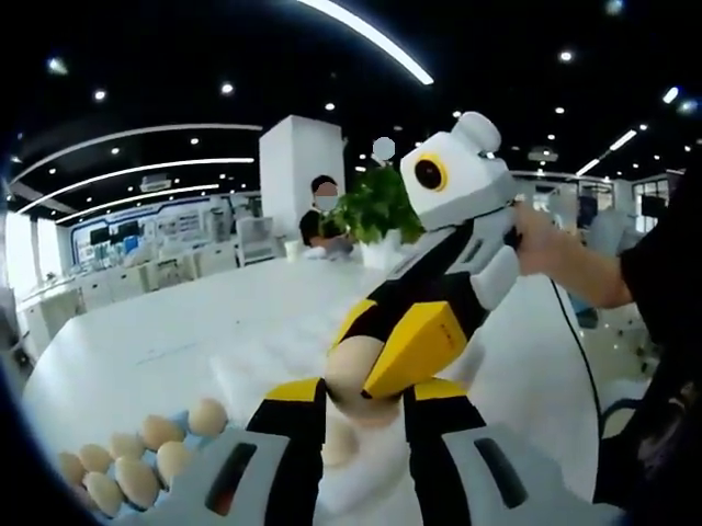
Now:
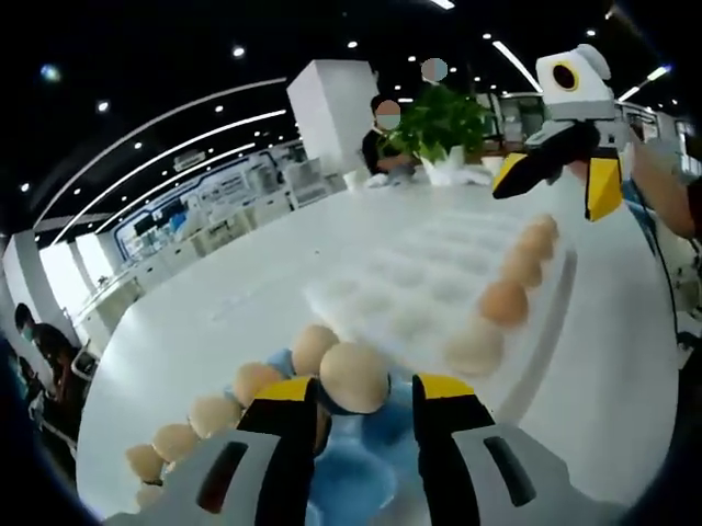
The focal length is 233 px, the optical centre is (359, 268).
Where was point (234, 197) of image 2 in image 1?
[187, 236]
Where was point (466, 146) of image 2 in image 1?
[403, 230]
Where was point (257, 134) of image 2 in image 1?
[222, 176]
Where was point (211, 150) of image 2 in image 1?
[177, 180]
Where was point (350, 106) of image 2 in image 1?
[312, 170]
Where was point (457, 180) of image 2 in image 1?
[390, 262]
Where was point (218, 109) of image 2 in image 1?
[194, 141]
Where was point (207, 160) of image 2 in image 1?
[172, 189]
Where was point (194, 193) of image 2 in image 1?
[152, 219]
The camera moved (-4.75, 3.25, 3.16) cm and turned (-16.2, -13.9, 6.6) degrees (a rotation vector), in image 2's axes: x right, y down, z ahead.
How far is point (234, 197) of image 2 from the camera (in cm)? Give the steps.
Match in image 1: (187, 236)
Lens distortion: too large to triangulate
Depth by eye ≈ 563.9 cm
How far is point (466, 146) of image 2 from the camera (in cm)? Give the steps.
Match in image 1: (403, 230)
Lens distortion: too large to triangulate
Depth by eye ≈ 60.5 cm
